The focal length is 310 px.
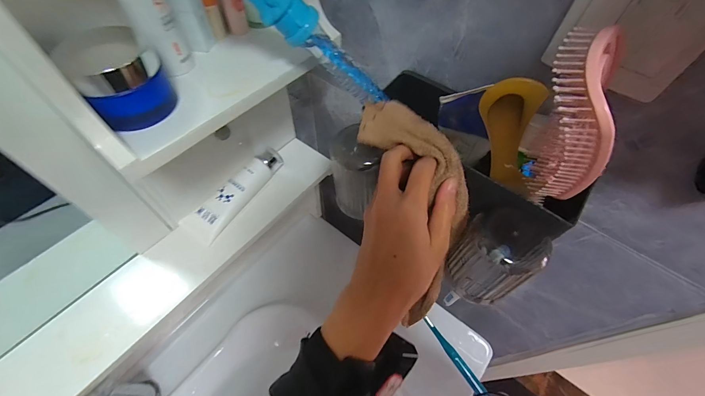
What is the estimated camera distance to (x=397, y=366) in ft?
0.900

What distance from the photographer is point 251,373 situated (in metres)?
0.574

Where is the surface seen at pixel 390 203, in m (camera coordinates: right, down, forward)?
(0.030, 0.004, 0.248)

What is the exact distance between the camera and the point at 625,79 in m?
0.231

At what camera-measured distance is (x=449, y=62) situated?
1.056 ft

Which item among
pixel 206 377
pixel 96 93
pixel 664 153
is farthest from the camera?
pixel 206 377

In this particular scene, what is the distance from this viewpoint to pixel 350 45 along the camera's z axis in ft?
1.295

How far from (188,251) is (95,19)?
1.000 feet

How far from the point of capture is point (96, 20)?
0.777 feet

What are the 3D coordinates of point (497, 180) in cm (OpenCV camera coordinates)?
(12.8, -1.6, 27.2)

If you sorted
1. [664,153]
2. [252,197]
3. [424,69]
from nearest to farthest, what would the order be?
[664,153] < [424,69] < [252,197]

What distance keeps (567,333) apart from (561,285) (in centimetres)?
11.7

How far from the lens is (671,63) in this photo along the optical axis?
210 millimetres

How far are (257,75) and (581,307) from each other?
50.8 cm

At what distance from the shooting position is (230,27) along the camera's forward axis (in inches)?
12.37

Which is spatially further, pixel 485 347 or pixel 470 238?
pixel 485 347

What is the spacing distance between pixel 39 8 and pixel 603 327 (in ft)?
2.219

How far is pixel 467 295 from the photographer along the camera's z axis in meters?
0.312

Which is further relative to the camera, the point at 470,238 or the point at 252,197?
the point at 252,197

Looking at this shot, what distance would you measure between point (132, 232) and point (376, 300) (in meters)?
0.326

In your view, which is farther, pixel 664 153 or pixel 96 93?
pixel 664 153

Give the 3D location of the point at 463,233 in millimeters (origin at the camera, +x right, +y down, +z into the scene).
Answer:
(109, 34, 302)

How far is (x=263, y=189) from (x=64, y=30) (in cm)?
26.5
